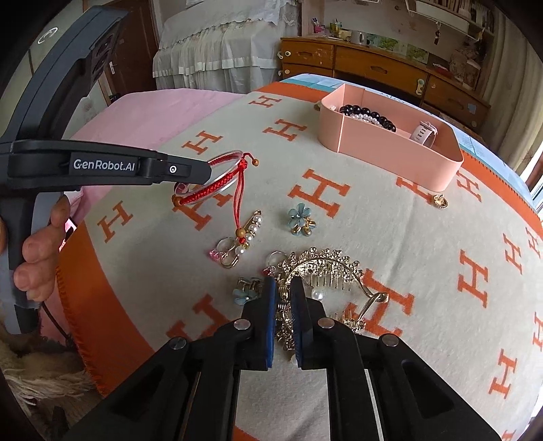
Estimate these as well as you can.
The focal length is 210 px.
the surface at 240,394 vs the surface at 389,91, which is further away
Looks like the surface at 389,91.
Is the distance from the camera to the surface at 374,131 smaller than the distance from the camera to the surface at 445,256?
no
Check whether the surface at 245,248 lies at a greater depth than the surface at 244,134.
no
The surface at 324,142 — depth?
The surface at 324,142 sits about 22.3 cm away.
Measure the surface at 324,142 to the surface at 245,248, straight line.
Approximately 15.6 cm.
